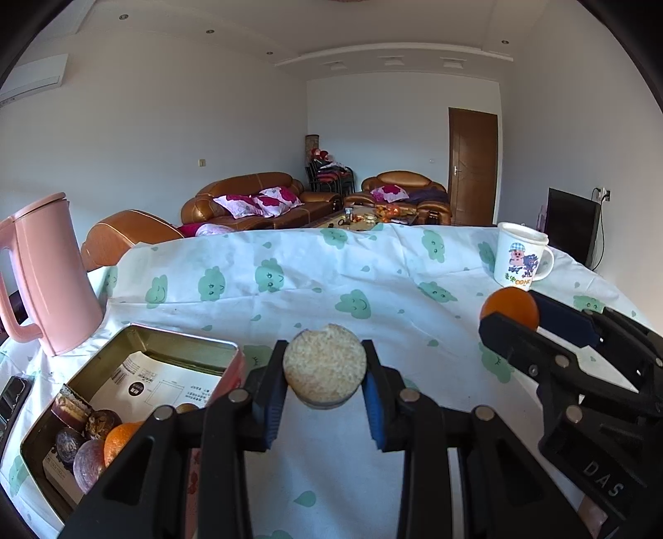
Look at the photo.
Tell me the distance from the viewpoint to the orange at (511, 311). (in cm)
10.1 cm

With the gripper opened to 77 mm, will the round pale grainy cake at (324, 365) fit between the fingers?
Yes

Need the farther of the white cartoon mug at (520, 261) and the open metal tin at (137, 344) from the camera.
The white cartoon mug

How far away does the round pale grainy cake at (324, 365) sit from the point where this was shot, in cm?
9.5 cm

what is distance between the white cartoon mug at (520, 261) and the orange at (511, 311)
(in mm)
307 mm

